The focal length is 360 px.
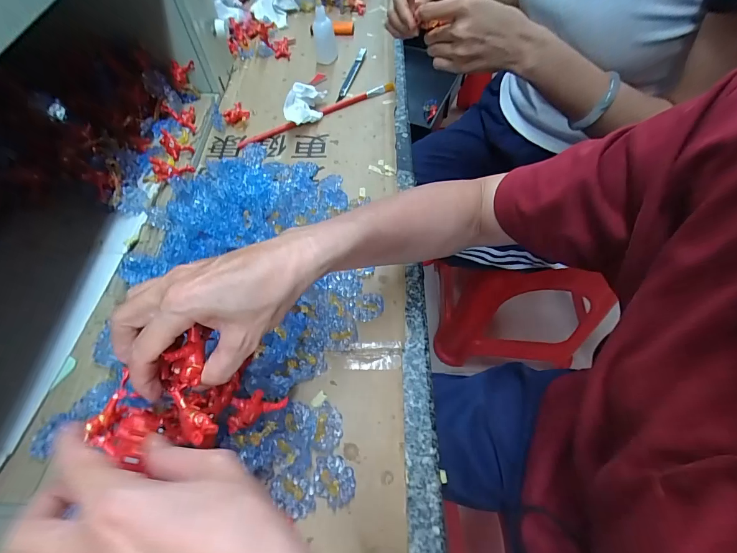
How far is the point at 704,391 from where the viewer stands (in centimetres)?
17.9

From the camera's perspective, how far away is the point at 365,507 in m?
0.288

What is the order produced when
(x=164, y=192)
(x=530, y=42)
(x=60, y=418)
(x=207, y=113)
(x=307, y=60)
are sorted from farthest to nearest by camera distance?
(x=307, y=60)
(x=207, y=113)
(x=164, y=192)
(x=530, y=42)
(x=60, y=418)

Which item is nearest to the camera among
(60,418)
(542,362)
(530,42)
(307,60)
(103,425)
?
(103,425)

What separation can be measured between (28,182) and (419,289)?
0.460 meters

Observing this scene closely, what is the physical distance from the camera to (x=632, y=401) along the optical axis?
22.2 centimetres

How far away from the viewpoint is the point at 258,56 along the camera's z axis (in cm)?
62.9

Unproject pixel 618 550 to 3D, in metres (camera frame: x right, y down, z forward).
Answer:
(0.150, 0.164, 0.215)

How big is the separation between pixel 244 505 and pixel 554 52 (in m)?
0.494

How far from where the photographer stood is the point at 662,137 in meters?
0.215

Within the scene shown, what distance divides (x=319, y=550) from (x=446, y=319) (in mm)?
780

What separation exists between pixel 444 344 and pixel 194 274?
0.920 metres

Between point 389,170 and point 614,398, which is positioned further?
point 389,170

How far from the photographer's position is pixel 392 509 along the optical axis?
0.945 feet

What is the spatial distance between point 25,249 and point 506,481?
0.607 metres

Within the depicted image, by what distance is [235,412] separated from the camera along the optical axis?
0.917ft

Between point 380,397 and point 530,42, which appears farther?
point 530,42

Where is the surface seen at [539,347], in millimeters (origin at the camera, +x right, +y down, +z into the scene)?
(438, 181, 921)

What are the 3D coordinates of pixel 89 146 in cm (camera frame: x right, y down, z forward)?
(-32.1, -14.9, 41.3)

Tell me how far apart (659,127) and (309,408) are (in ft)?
1.075

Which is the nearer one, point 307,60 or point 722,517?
point 722,517

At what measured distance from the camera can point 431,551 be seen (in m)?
0.275

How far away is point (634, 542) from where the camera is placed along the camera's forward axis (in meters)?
0.201
